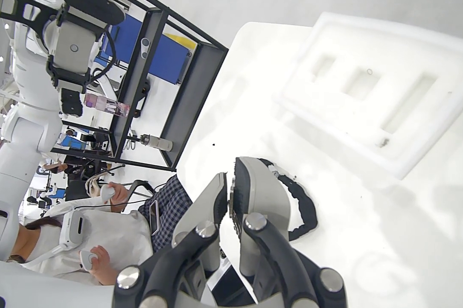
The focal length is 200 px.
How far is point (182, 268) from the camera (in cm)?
7.3
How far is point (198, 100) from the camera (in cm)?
115.8
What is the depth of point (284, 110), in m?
0.492
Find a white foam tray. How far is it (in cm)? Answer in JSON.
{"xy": [386, 87], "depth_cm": 31.6}
